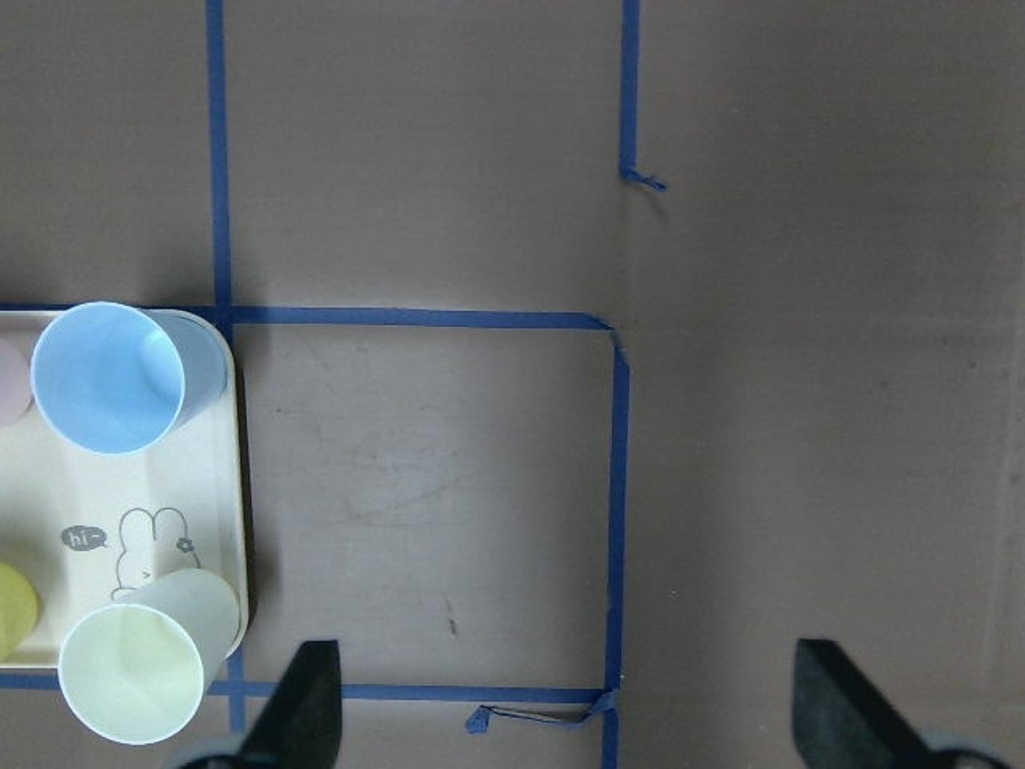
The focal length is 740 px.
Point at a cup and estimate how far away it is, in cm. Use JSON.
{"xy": [140, 660], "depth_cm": 41.2}
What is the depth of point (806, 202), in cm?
43.1
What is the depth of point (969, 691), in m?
0.470
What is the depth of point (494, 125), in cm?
42.6
